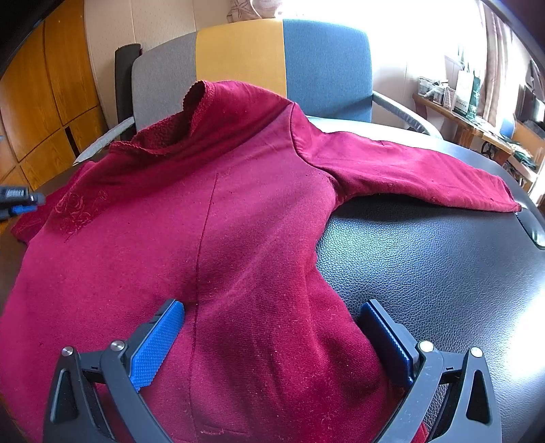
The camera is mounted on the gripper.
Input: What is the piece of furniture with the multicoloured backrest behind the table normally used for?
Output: It is normally used for sitting.
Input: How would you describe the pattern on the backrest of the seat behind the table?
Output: The backrest has broad vertical blocks of grey, yellow and blue.
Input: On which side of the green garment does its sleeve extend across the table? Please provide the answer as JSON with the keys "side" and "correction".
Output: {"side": "right", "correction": "The garment is dark red, not green."}
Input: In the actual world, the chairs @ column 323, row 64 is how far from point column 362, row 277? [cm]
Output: 89 cm
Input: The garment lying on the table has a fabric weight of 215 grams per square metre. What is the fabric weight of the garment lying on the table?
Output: The fabric weight of the garment is 215 grams per square metre.
